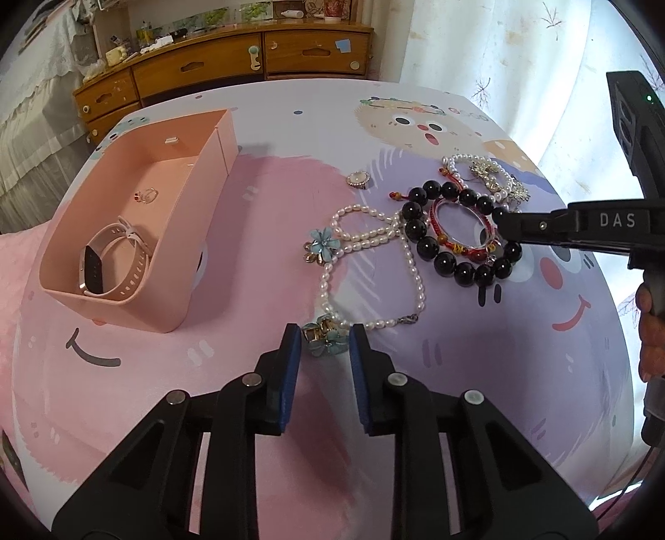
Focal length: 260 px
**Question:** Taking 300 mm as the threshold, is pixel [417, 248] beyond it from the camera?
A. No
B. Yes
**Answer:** A

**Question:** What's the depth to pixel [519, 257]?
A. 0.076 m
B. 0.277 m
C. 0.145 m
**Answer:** C

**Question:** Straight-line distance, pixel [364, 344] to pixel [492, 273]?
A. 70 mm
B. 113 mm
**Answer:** B

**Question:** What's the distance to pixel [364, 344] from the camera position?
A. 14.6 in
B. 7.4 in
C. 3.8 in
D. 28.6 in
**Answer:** C

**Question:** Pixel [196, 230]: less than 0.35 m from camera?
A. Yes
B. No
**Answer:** A

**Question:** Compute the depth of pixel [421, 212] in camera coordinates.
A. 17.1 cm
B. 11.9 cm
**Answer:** A

